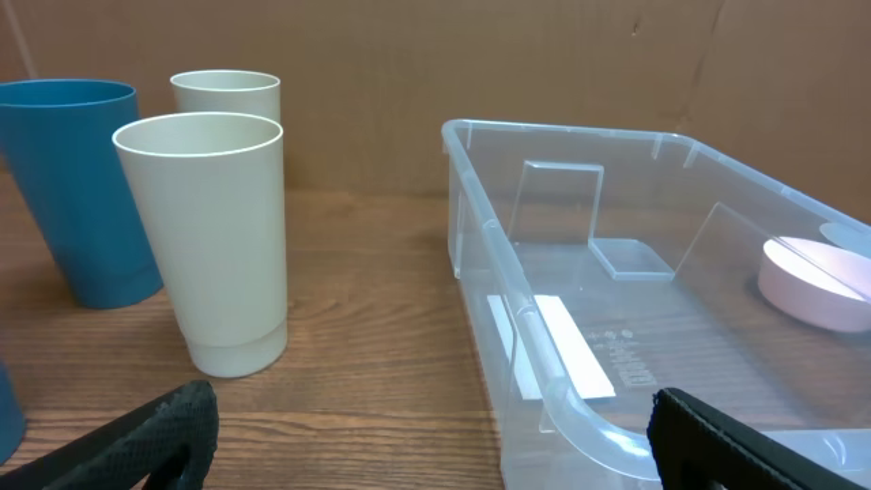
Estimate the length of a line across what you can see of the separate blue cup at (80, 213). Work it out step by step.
Real span ≈ 17.8 cm
Opposite edges: (62, 79), (93, 307)
Span in pixels = √((93 − 62)² + (307 − 79)²) = 230 px
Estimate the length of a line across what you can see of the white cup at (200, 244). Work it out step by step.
Real span ≈ 17.6 cm
Opposite edges: (197, 113), (204, 372)
Span in pixels = √((204 − 197)² + (372 − 113)²) = 259 px
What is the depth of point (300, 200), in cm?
57.1
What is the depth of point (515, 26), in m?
0.516
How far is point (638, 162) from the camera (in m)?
0.481
